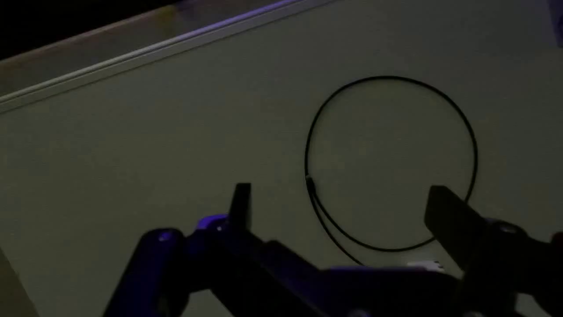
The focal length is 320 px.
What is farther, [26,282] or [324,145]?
[26,282]

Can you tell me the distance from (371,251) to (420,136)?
0.17m

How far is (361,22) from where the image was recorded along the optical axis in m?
0.38

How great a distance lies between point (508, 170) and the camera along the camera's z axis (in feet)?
1.39

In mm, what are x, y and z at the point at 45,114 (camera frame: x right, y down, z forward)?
(-305, -58, 415)

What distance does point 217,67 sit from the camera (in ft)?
1.31

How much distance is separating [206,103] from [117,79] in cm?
11.3

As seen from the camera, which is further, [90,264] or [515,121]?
[90,264]

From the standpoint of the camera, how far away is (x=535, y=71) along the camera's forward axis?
393 millimetres

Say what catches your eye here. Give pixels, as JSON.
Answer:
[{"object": "cable", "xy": [310, 183]}]

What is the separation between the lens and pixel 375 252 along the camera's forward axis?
0.46 metres

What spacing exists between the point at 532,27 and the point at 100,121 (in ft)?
1.78

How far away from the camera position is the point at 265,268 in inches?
3.40

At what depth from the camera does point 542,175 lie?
0.42 metres

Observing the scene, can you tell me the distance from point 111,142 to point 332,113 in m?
0.29

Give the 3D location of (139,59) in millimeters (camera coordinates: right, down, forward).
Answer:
(-177, -124, 399)

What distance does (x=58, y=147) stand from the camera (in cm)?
42.5
